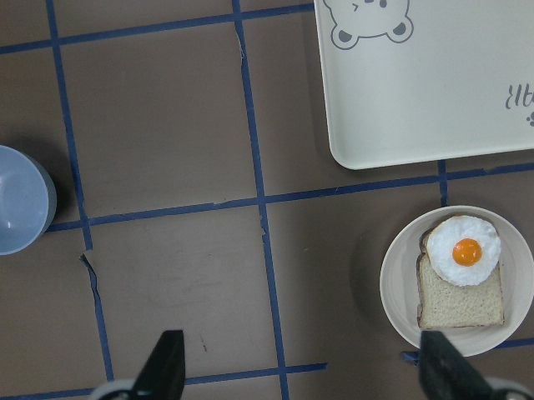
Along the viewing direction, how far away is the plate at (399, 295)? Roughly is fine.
Roughly 52 cm from the viewpoint.
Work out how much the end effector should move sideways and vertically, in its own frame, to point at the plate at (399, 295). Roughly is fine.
Shift 16 cm to the right and 11 cm down.
